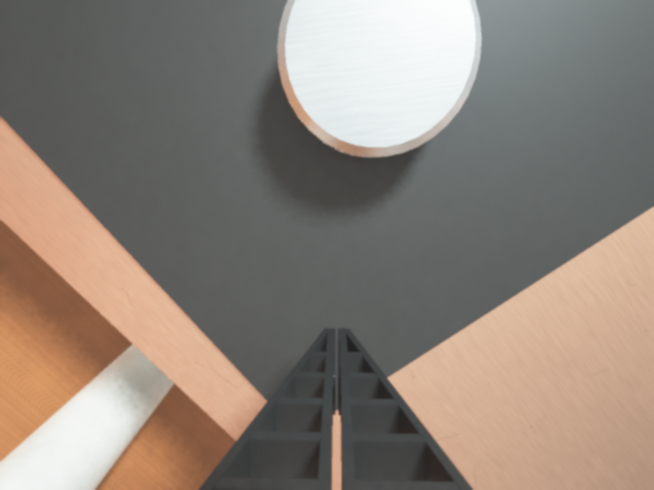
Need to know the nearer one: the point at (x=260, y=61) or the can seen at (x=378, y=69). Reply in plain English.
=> the can seen at (x=378, y=69)
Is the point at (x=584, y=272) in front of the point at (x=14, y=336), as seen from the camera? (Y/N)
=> Y
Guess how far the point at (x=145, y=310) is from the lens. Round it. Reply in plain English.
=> It's 22 centimeters away.
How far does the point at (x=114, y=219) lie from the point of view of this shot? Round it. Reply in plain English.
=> Estimated at 20 centimeters.
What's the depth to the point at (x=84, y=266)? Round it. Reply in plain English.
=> About 21 centimeters from the camera.
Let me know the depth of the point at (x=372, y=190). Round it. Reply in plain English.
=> 19 centimeters from the camera.
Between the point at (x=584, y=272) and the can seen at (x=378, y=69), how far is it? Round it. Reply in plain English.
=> My estimate is 16 centimeters.
